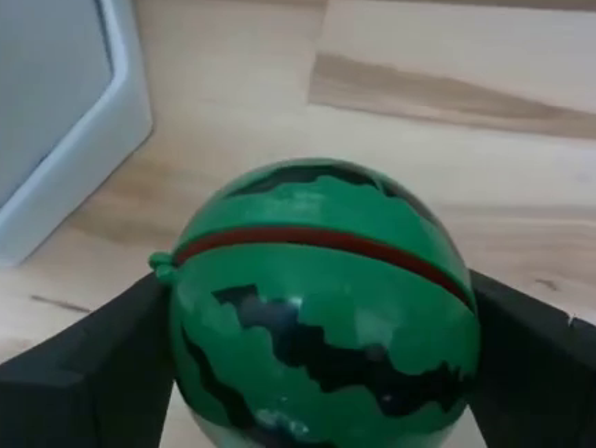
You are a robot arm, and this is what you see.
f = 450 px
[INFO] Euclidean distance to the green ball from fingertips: 1.7 inches
